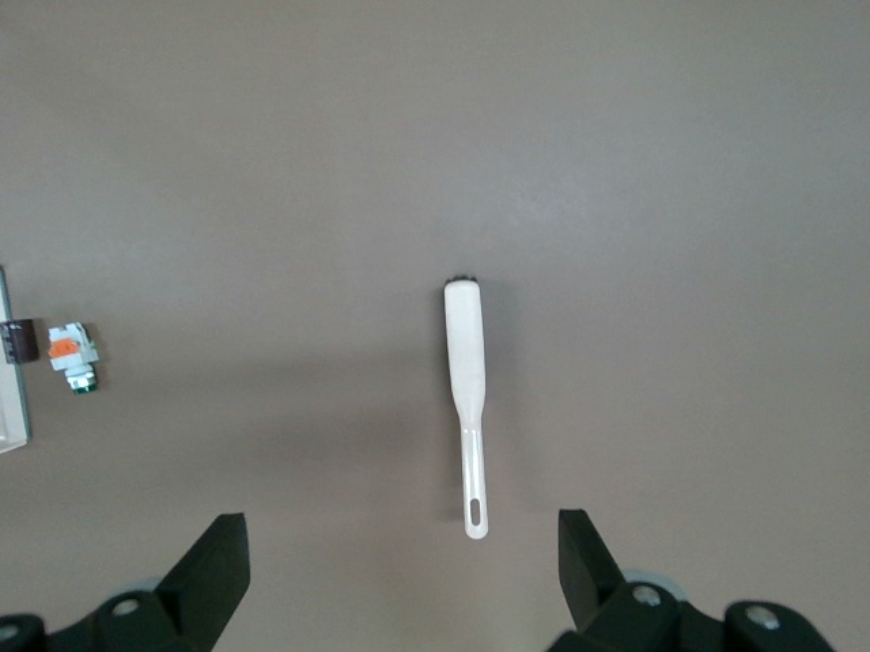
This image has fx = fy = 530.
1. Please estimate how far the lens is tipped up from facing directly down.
8 degrees
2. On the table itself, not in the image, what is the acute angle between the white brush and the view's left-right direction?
86 degrees
